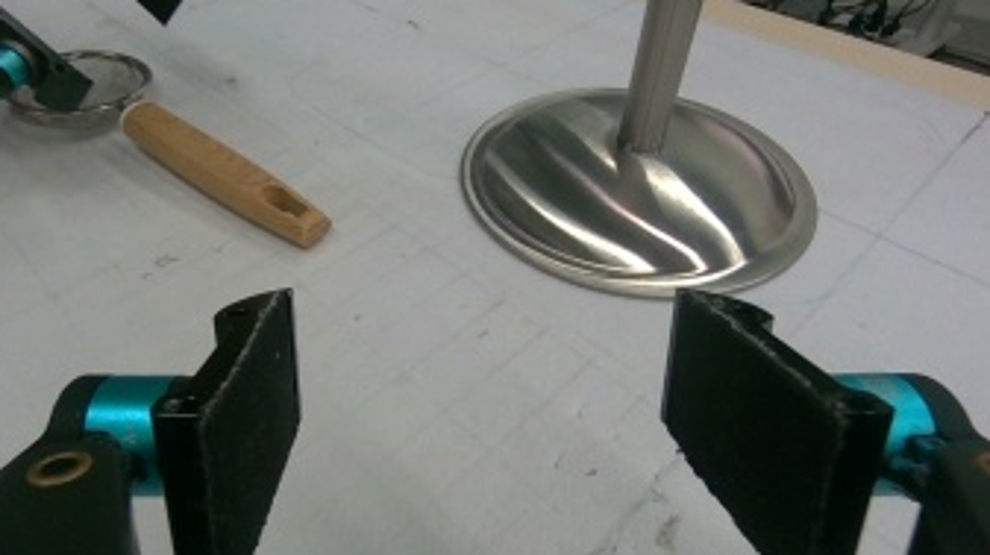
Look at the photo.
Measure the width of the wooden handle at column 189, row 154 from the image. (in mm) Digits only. 21
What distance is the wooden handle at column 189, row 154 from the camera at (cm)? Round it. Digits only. 27
